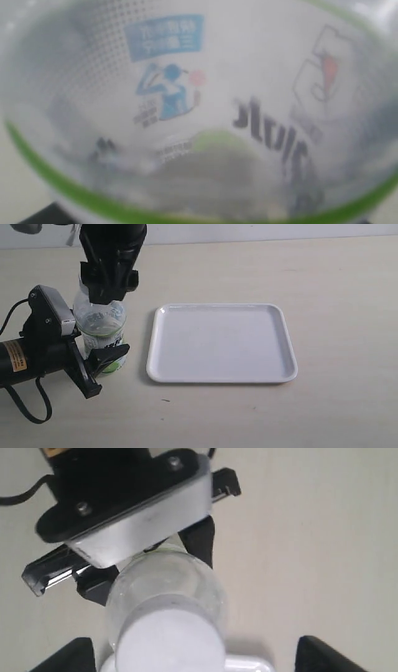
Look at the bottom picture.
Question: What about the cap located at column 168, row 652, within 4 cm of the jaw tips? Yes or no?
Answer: yes

